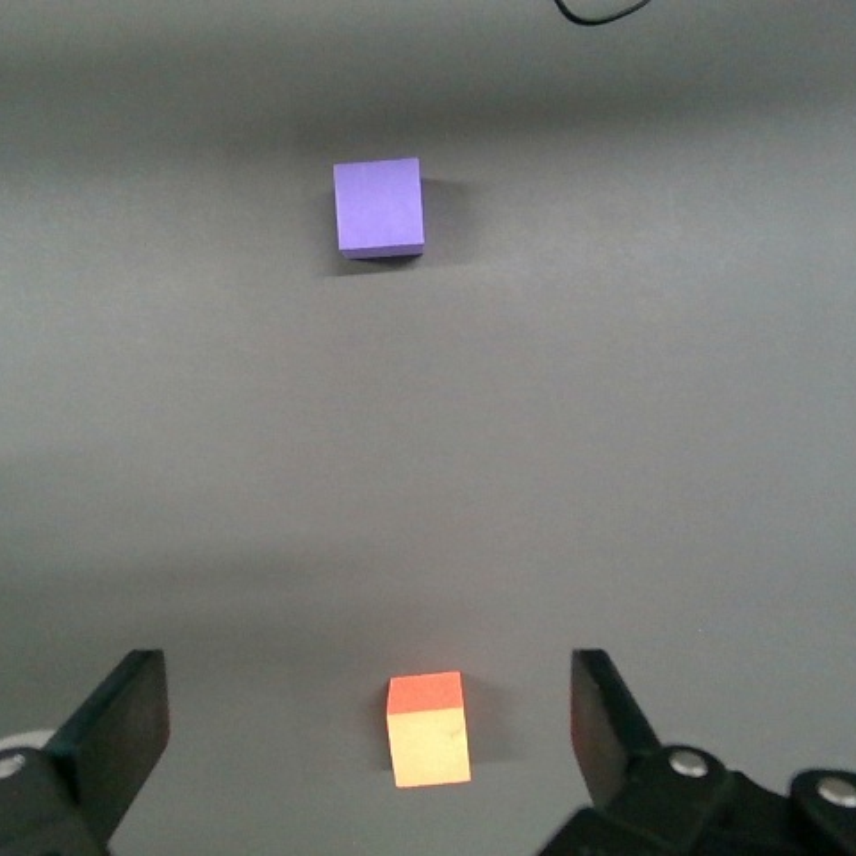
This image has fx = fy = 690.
Does the orange block seen at (428,726) stretch wider than 3 centimeters? Yes
distance camera the purple block seen at (377,207)
Tell me briefly. Somewhere near 49.4 centimeters.
